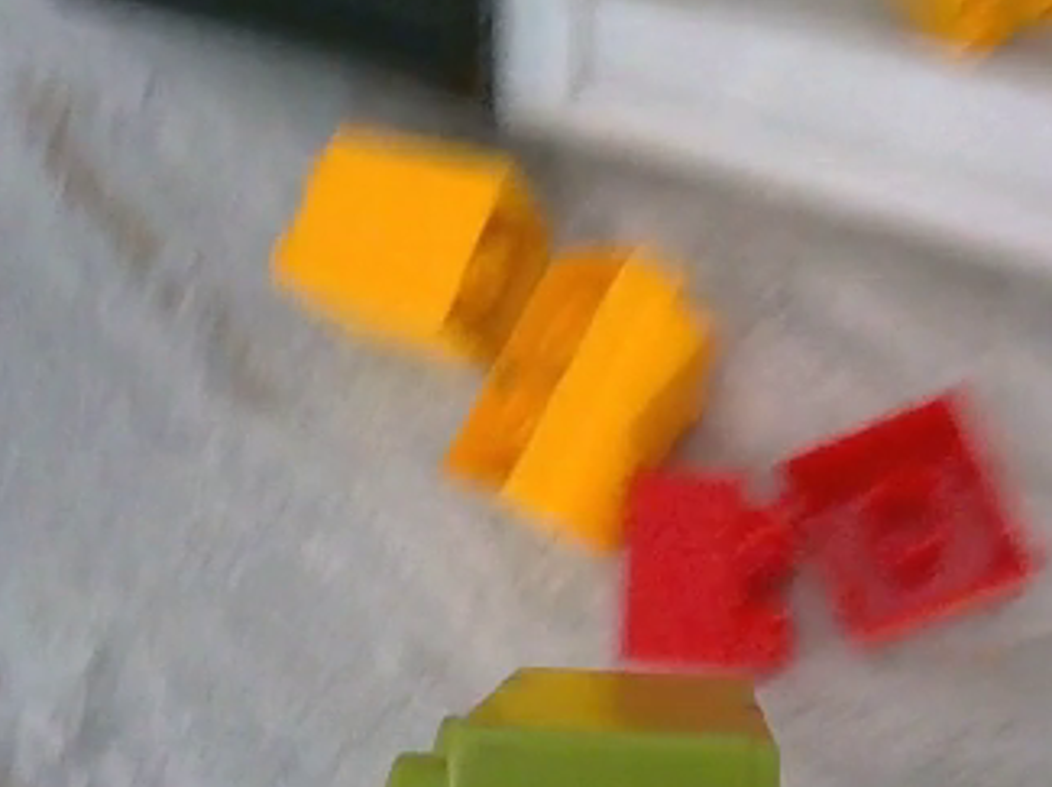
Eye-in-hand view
[INFO] object width the red lego @ (x=911, y=536): 3.1 cm
[INFO] sensor-to-white bin distance: 21.2 cm
